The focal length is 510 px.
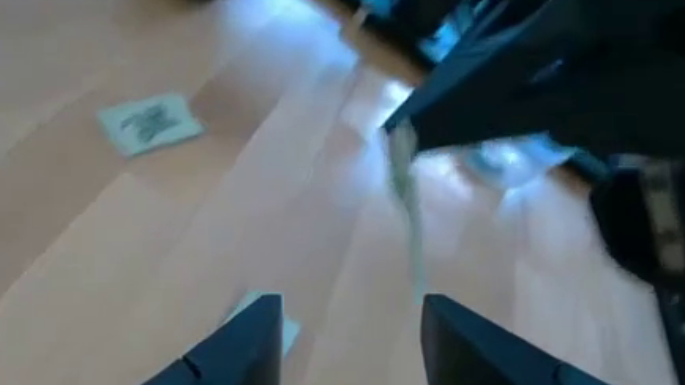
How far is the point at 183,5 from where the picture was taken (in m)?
0.402

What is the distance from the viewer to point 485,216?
0.459 m

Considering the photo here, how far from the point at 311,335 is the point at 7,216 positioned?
6.48 inches

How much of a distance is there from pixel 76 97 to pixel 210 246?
0.119 metres

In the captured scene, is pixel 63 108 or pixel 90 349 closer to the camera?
pixel 90 349

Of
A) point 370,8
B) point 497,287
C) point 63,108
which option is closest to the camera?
point 63,108

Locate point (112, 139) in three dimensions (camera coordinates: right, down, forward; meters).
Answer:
(-0.132, -0.030, 0.283)

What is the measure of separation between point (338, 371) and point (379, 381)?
0.090ft

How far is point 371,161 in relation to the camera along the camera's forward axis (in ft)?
1.363

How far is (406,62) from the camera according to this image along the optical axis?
56.5 centimetres

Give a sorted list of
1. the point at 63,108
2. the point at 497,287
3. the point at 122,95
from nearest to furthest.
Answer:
the point at 63,108
the point at 122,95
the point at 497,287

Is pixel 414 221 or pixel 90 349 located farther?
pixel 414 221

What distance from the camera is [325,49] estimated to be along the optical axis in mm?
486

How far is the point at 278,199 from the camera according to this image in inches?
12.96

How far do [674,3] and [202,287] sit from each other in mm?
218

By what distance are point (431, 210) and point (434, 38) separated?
0.795 feet

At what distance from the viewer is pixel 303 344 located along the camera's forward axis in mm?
272

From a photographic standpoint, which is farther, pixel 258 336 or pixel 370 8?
pixel 370 8

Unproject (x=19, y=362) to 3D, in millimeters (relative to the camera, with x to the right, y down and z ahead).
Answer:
(-130, 68, 189)

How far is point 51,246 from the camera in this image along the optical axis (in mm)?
225

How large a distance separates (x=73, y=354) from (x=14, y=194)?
8.5cm

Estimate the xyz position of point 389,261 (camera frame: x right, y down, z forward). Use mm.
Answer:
(31, 47, 352)

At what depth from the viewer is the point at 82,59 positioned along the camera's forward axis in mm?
308
